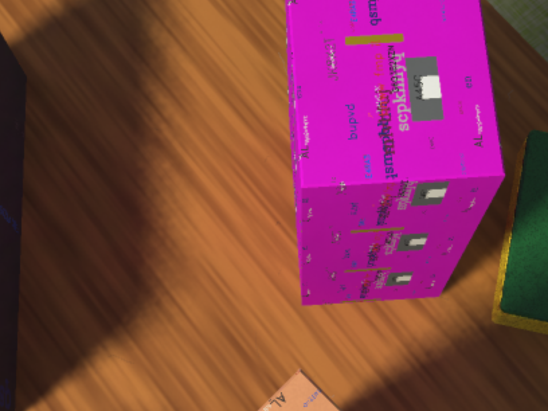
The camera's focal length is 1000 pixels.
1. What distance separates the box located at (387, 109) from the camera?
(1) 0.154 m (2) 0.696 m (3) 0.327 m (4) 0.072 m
(3)
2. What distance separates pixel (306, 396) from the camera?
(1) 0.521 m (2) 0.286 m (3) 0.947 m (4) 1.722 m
(2)
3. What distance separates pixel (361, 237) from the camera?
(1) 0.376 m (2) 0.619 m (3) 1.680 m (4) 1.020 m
(1)
